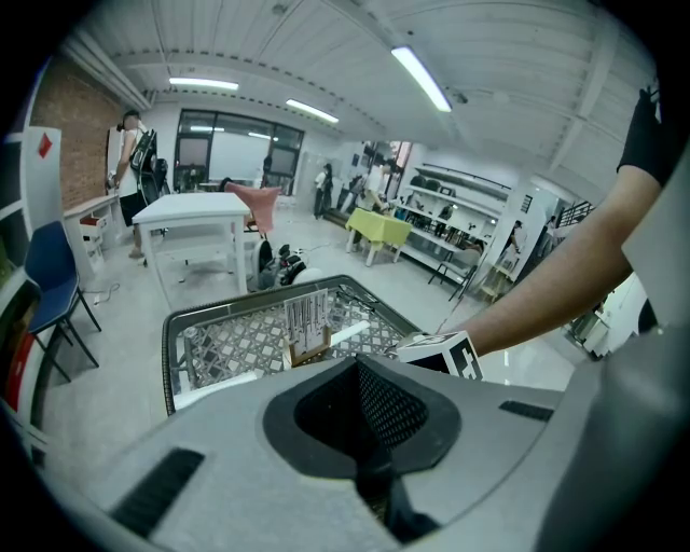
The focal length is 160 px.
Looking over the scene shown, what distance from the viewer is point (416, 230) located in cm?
306.0

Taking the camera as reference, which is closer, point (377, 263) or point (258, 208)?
point (258, 208)

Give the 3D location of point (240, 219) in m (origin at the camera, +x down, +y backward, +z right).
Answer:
(-0.311, -0.755, -0.593)

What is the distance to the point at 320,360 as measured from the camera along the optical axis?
0.338 m

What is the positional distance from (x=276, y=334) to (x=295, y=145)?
5.639 meters

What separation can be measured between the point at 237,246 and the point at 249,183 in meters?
4.478

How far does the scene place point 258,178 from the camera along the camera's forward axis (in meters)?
3.824

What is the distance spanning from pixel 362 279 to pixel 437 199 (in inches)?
100.12

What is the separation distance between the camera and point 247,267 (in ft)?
5.450

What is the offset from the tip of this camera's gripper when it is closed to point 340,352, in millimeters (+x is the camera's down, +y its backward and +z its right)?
(127, -262, -35)

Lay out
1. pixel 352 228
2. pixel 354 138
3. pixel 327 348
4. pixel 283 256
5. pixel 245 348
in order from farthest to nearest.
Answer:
1. pixel 354 138
2. pixel 352 228
3. pixel 283 256
4. pixel 327 348
5. pixel 245 348

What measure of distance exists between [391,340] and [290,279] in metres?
0.947

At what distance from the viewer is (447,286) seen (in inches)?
108.49

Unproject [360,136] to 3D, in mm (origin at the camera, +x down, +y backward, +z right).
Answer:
(-4090, -3878, 266)

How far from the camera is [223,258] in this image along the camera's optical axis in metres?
1.659

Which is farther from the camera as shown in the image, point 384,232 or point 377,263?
point 377,263

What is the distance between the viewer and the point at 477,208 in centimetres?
224.1

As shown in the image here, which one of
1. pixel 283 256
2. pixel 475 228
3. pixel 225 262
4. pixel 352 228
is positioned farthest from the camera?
pixel 475 228

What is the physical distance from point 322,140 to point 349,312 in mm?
5717

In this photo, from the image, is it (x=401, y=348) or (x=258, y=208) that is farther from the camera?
(x=258, y=208)

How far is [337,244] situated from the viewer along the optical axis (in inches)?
118.78

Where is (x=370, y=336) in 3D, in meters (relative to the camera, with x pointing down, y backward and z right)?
(0.167, -0.437, 0.053)

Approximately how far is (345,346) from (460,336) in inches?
11.54

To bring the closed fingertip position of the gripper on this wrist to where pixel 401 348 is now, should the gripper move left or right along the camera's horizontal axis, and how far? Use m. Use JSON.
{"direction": "right", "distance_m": 0.049}

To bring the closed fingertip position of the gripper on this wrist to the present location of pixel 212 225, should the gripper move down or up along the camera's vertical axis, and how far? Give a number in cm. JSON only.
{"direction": "up", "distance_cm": 42.2}

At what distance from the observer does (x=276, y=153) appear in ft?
12.502

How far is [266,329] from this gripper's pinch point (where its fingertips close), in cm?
34.1
